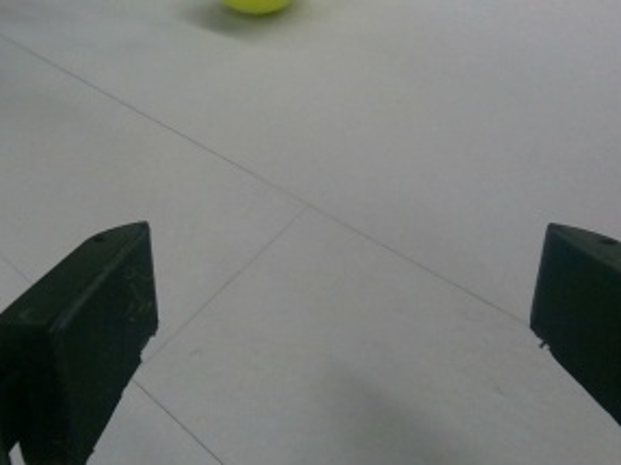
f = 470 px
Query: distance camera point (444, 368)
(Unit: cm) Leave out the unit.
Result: 15.2
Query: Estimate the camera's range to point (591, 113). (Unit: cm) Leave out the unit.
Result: 23.1
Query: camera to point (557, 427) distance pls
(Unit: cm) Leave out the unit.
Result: 14.0
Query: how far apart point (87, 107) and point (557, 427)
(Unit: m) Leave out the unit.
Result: 0.249
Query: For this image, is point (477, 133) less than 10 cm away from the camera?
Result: No.
